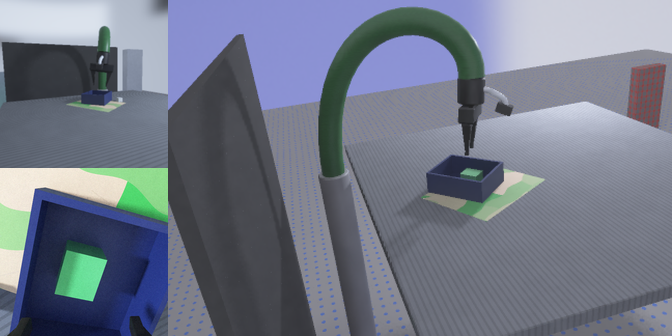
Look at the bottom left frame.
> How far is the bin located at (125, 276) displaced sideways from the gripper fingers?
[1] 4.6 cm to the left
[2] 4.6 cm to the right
[2] 4.6 cm to the right
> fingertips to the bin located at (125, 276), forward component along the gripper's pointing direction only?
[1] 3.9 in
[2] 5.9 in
[1] 3.9 in
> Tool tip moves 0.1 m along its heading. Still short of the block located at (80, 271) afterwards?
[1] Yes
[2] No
[2] No
